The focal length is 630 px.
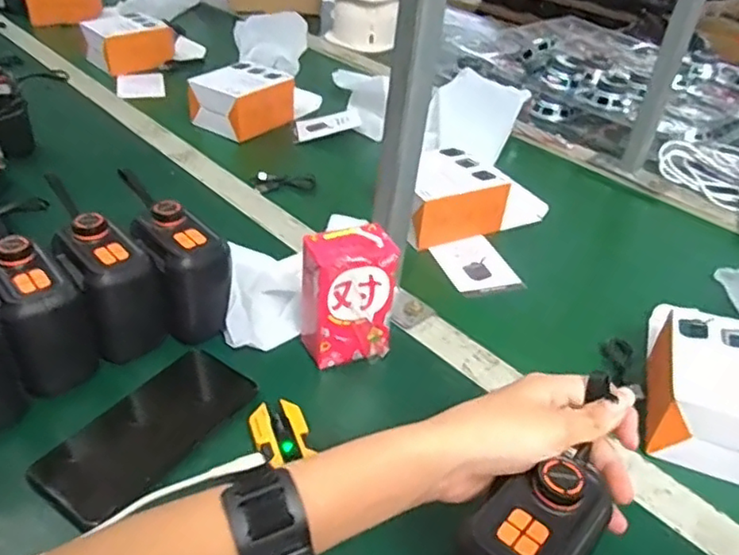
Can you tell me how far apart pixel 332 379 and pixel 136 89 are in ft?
2.37

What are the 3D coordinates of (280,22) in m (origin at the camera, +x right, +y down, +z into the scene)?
(-0.154, -0.439, 1.091)

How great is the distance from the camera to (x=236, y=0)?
1.38 metres

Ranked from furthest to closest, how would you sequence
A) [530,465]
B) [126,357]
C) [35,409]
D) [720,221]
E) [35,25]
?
[35,25] → [720,221] → [126,357] → [35,409] → [530,465]

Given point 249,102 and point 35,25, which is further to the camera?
point 35,25

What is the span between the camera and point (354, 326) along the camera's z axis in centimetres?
50.1

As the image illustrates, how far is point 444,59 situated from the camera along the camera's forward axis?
110.1 centimetres

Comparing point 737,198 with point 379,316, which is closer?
point 379,316

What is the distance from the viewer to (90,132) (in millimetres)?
961

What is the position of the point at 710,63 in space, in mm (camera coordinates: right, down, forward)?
(568, -356, 1080)

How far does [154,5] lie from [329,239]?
3.299 ft

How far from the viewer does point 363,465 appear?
12.34 inches

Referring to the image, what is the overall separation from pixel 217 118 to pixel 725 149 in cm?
72.4

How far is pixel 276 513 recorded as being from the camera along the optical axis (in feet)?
0.97

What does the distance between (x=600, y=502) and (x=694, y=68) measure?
0.97 m

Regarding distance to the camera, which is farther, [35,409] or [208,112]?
[208,112]

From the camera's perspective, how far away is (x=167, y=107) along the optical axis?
1.10 metres

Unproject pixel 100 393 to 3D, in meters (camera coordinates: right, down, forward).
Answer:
(-0.206, 0.089, 0.472)

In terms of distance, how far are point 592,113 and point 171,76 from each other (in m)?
0.70

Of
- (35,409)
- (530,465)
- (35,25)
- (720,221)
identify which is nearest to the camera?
(530,465)

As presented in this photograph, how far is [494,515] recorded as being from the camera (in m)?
0.31

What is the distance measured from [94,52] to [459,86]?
62.3 cm

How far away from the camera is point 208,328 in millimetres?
523
